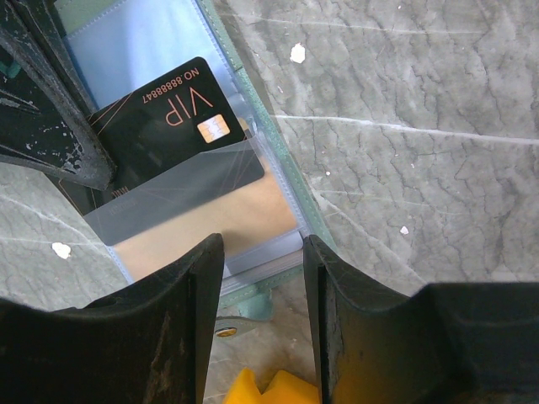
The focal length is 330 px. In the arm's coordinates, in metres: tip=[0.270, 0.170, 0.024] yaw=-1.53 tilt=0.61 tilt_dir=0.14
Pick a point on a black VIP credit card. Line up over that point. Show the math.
Black VIP credit card: at (168, 126)
Spot straight below the gripper: (268, 236)
Gap right in the image ~ -0.040 m
Gap up in the image ~ 0.049 m
Image right, in the arm's axes = (cos(yaw), sin(yaw)) = (cos(-1.53), sin(-1.53)) = (0.041, -0.999)
Image up, in the arm's axes = (-sin(yaw), cos(yaw)) = (0.999, 0.041)
Move = gap right * image right + gap up * image up = -0.040 * (0.041, -0.999) + 0.049 * (0.999, 0.041) = (0.047, 0.042) m
Target = tip + move = (0.270, 0.170) + (0.047, 0.042) = (0.317, 0.212) m
Distance to move = sqrt(0.047**2 + 0.042**2) = 0.063 m
Lined up to begin with (within 0.02 m)? 0.063 >= 0.02, so no
